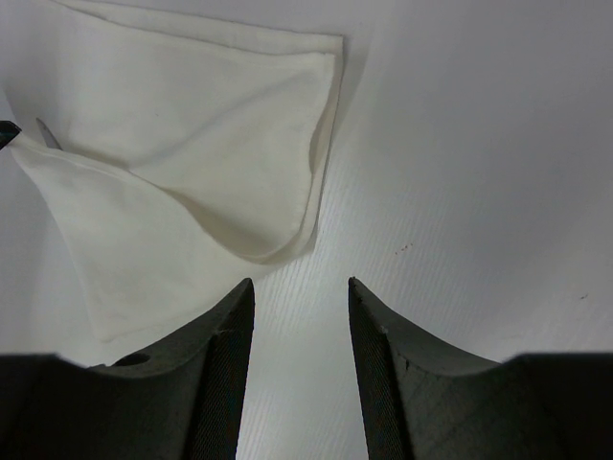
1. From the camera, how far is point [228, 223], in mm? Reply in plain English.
The camera is separated from point [228, 223] by 309 mm.
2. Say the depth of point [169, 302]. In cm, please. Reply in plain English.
From the lens, point [169, 302] is about 35 cm away.
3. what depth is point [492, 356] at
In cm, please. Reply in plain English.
Point [492, 356] sits 24 cm from the camera.
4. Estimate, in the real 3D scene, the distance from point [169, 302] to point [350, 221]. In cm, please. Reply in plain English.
The vector from point [169, 302] to point [350, 221] has a length of 20 cm.
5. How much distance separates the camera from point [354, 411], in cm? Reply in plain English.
Point [354, 411] lies at roughly 29 cm from the camera.
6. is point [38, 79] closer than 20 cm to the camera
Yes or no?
no
